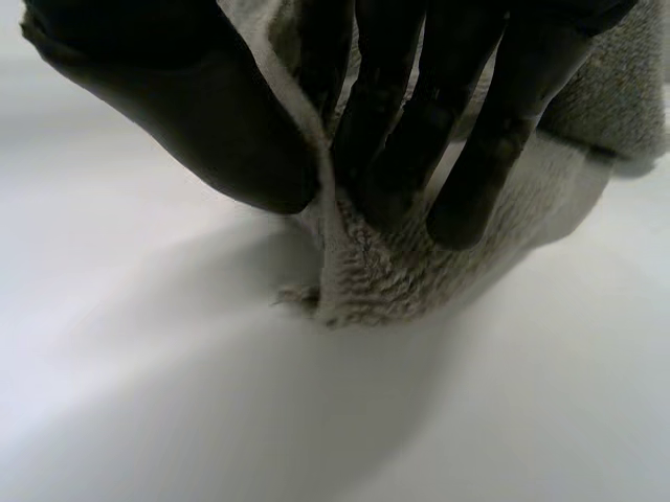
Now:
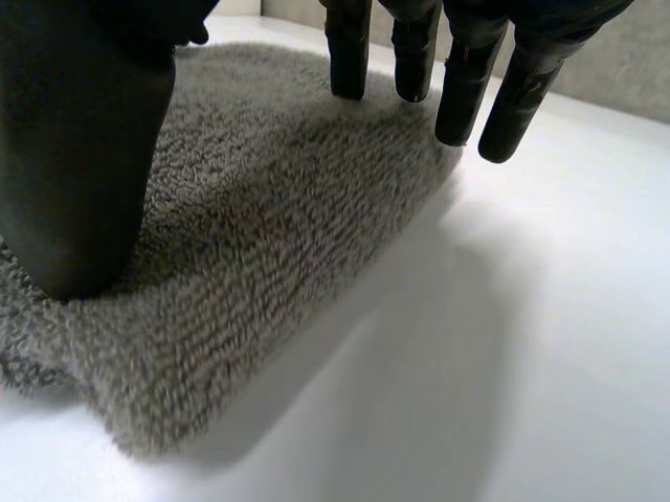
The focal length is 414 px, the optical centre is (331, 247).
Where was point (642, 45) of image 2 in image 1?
out of view
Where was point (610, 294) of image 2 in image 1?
out of view
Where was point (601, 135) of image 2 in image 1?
out of view
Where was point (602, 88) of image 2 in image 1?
out of view
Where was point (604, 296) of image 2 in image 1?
out of view
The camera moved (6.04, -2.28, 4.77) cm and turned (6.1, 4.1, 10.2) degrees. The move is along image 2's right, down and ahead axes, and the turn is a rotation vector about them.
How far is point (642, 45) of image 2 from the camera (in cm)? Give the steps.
In image 1: out of view, so can't triangulate
Estimated depth: about 50.4 cm
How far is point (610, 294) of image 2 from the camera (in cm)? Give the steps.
In image 1: out of view, so can't triangulate
Estimated depth: about 20.7 cm
